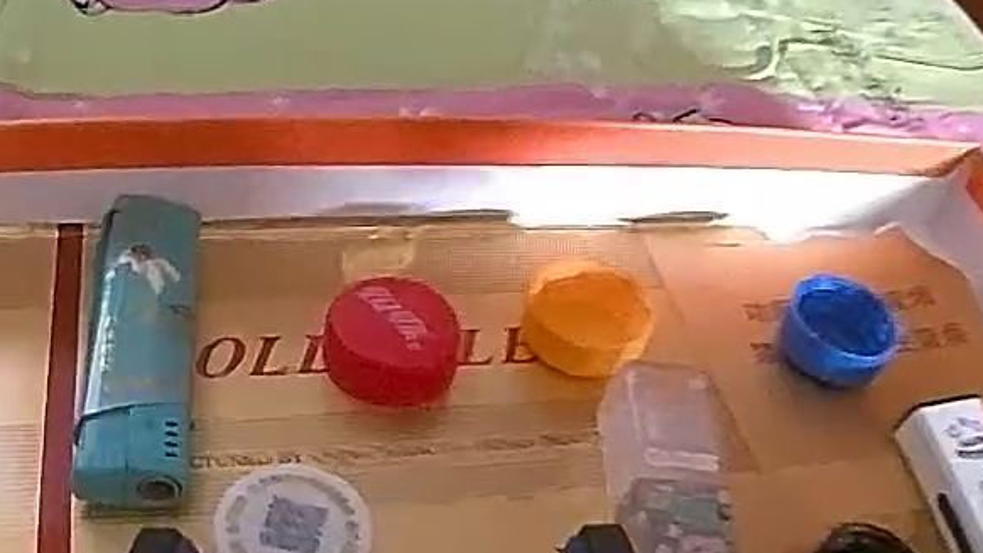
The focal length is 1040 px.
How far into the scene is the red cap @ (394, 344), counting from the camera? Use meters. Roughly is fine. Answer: 0.22 m.
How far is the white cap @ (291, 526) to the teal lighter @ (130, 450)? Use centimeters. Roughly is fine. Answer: 3 cm.
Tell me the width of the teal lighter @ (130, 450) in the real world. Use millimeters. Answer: 22 mm.
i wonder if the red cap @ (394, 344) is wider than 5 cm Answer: No.
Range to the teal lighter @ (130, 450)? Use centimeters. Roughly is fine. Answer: 19 cm.
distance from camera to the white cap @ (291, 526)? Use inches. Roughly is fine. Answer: 7 in.
